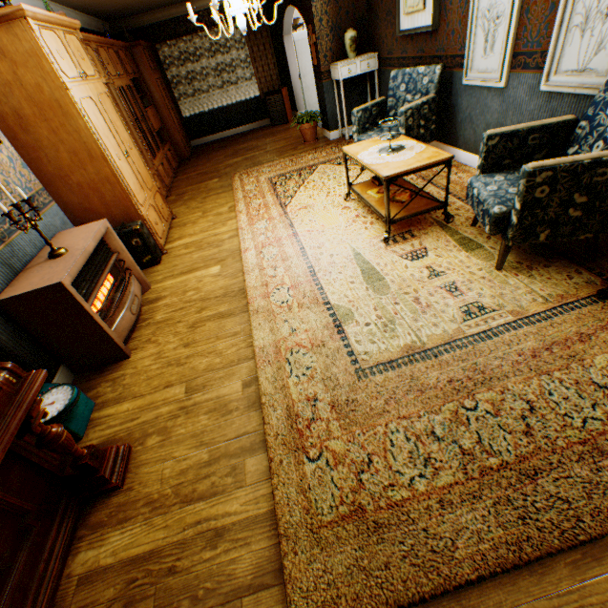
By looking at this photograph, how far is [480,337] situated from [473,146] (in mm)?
3342

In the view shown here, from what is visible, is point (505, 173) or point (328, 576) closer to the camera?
point (328, 576)

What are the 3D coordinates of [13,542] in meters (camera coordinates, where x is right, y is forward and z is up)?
(-1.44, 1.52, -1.18)

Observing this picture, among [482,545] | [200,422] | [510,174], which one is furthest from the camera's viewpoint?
[510,174]

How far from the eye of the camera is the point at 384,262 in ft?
9.92

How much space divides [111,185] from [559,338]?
4.64 meters

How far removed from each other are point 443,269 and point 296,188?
10.4 feet

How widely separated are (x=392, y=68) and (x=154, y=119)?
5351 mm

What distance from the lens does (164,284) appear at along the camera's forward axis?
12.2 ft

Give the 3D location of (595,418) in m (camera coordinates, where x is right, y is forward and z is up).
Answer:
(1.54, 1.61, -0.60)

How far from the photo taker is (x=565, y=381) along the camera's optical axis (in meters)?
1.79

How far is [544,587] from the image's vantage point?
1.24m

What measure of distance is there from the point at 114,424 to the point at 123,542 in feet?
2.82

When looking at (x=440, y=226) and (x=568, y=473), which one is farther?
(x=440, y=226)

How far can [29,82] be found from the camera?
299 centimetres

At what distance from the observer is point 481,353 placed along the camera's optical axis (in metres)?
2.04

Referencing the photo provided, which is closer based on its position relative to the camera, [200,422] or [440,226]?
[200,422]

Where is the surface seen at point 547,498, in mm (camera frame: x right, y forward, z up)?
(1126, 1411, -900)

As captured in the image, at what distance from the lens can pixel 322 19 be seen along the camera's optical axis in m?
5.73

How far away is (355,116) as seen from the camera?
452 centimetres

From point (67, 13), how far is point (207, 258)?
6005 mm

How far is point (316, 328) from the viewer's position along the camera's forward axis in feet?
8.35

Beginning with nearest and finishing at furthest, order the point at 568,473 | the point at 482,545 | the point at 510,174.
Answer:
1. the point at 482,545
2. the point at 568,473
3. the point at 510,174
